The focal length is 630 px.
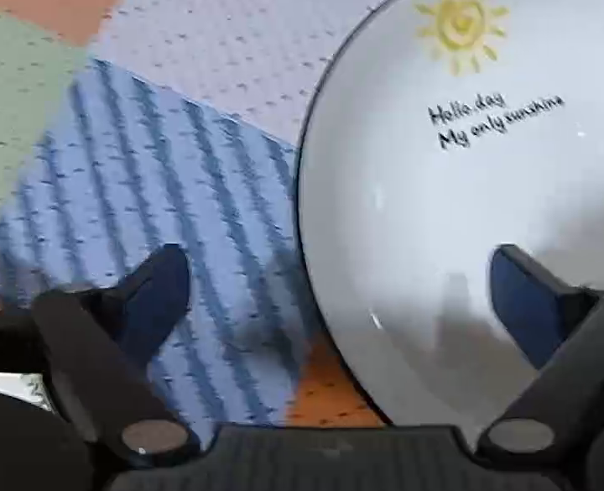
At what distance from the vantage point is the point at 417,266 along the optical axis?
20.8 centimetres

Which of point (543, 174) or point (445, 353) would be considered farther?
point (543, 174)

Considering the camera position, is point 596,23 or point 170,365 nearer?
point 170,365

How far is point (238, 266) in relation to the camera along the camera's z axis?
21.3 centimetres

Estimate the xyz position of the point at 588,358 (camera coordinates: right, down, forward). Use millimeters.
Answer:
(39, 17, 79)

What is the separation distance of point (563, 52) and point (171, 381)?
194 millimetres

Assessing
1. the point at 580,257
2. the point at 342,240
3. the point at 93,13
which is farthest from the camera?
the point at 93,13

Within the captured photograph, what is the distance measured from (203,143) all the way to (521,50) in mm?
129

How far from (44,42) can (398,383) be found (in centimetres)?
18.7

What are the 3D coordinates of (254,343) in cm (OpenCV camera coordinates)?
(-1.6, 3.3, 20.7)

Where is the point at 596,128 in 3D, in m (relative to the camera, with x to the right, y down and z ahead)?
(0.117, -0.043, 0.227)

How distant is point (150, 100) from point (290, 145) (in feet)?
0.184

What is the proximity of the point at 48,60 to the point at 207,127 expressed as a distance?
0.074 meters

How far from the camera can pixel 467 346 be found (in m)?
0.202

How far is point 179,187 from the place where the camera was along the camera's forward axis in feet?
0.721

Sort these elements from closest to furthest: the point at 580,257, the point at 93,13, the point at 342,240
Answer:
the point at 342,240
the point at 580,257
the point at 93,13

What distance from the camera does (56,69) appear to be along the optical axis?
0.229 metres

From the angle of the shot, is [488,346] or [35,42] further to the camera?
[35,42]

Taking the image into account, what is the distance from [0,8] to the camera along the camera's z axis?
0.234 m

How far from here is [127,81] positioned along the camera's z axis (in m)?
0.229

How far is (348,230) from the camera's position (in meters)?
0.198

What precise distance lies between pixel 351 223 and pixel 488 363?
66 millimetres

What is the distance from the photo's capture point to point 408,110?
21.9 cm
